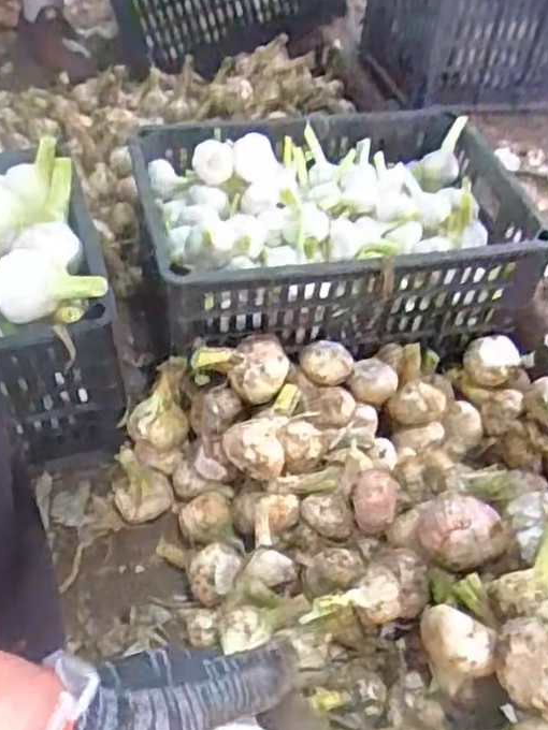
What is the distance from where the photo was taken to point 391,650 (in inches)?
22.46

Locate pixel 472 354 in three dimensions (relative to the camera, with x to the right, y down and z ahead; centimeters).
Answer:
(23.5, -1.1, 83.6)

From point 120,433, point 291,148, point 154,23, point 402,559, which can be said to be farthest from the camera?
point 154,23

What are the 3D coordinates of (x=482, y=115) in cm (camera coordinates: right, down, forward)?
(33.0, -39.4, 114.1)

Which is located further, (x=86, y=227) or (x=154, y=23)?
(x=154, y=23)

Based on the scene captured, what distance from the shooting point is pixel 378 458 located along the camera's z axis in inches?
27.81

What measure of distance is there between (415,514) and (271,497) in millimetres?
136

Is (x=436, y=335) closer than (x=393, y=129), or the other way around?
(x=436, y=335)

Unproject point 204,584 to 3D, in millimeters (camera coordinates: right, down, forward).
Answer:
(-64, 204, 624)

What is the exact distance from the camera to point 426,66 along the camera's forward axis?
1117mm

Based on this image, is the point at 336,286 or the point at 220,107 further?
the point at 220,107

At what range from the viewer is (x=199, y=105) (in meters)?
1.222

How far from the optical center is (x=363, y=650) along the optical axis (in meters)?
0.572

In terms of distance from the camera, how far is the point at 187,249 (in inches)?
29.72

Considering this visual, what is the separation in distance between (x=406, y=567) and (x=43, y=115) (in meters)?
0.928

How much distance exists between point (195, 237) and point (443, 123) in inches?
16.11

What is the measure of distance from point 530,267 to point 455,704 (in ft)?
1.584

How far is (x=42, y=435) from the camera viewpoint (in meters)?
0.704

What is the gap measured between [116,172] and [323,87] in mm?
442

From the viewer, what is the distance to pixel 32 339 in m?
0.604

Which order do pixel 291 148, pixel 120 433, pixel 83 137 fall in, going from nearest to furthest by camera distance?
pixel 120 433, pixel 291 148, pixel 83 137

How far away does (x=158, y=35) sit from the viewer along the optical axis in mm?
1396

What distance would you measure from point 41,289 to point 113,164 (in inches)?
19.97
